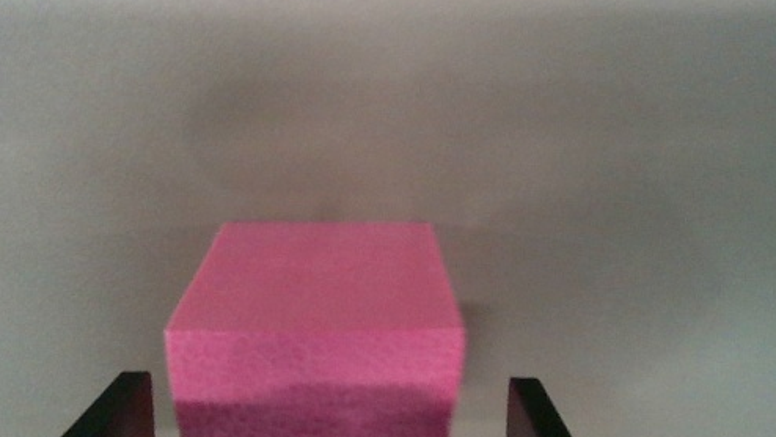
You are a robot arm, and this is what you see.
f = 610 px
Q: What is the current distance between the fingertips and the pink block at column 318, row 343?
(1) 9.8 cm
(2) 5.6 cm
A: (2)
